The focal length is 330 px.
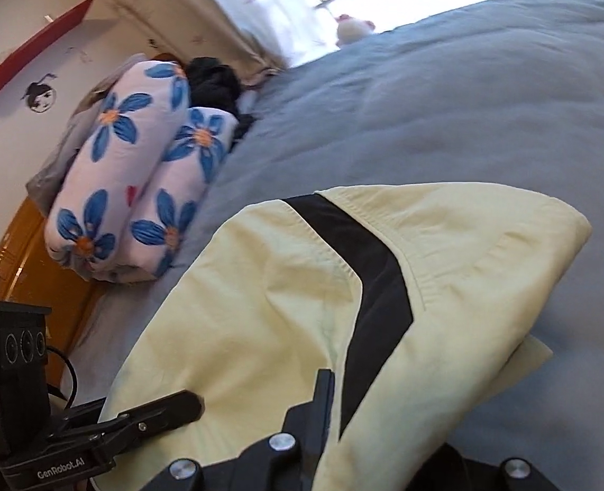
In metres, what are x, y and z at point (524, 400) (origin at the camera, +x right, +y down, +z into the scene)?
(0.162, 0.110, 0.176)

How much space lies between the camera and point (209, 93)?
1070 millimetres

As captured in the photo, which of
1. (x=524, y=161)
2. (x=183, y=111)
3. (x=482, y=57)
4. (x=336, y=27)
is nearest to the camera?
(x=524, y=161)

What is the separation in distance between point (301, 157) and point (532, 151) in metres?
0.45

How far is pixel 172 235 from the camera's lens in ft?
2.73

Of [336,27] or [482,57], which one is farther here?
[336,27]

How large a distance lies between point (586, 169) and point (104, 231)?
0.90 m

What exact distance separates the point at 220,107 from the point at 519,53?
1.00 meters

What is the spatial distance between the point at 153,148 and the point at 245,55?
2.503 ft

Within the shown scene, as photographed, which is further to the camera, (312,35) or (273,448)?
(312,35)

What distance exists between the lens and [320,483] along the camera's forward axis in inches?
2.22

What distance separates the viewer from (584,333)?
172 millimetres

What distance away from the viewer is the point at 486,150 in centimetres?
35.4

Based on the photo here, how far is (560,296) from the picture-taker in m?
0.20

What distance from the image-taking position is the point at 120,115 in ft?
2.42

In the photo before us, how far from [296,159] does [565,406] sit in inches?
24.69

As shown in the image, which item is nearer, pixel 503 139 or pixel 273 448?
pixel 273 448

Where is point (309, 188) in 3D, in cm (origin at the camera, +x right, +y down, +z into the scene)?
(1.2, -10.1, 56.8)

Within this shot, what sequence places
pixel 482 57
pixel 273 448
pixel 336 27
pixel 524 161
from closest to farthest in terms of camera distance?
pixel 273 448 → pixel 524 161 → pixel 482 57 → pixel 336 27

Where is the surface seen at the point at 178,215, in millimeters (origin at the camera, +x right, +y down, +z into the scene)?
(-344, -90, 854)

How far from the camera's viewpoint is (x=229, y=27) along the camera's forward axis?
1.16m

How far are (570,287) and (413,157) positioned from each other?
293 millimetres

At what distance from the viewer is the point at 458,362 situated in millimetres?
60
